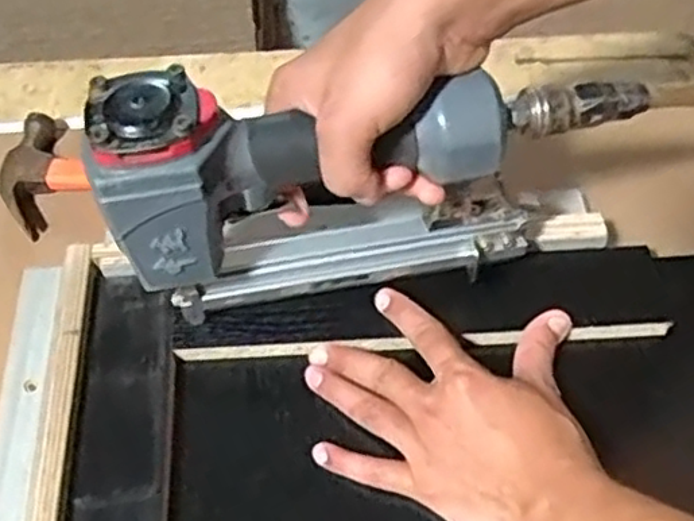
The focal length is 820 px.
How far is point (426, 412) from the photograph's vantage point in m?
0.450

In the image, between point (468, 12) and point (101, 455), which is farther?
point (101, 455)

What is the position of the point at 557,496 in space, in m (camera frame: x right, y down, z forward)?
(0.099, 0.111, 0.399)

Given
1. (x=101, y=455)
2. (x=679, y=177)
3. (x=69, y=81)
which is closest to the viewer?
(x=101, y=455)

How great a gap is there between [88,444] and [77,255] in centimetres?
12.5

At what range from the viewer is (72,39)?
3.766ft

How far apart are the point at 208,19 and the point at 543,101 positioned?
2.695 feet

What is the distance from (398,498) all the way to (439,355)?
3.22 inches

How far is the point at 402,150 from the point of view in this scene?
39.9 cm

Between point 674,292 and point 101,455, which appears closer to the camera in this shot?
point 101,455

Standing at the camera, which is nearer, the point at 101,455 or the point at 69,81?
the point at 101,455

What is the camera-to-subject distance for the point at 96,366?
18.89 inches

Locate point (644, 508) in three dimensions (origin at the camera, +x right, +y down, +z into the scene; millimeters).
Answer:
(129, 108, 370)

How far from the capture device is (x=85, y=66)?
2.220 feet

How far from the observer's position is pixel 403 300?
490mm

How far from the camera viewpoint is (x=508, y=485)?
16.40 inches

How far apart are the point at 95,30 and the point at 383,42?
0.904 meters

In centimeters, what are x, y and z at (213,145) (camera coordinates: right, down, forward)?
(-6.0, -5.2, 36.7)

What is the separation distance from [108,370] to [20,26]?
32.02 inches

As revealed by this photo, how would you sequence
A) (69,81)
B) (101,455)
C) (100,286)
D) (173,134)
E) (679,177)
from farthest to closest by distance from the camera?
(69,81) > (679,177) > (100,286) > (101,455) > (173,134)

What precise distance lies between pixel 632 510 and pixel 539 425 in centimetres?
6.8

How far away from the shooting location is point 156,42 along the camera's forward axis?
114.4cm

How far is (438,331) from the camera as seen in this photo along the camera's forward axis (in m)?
0.468
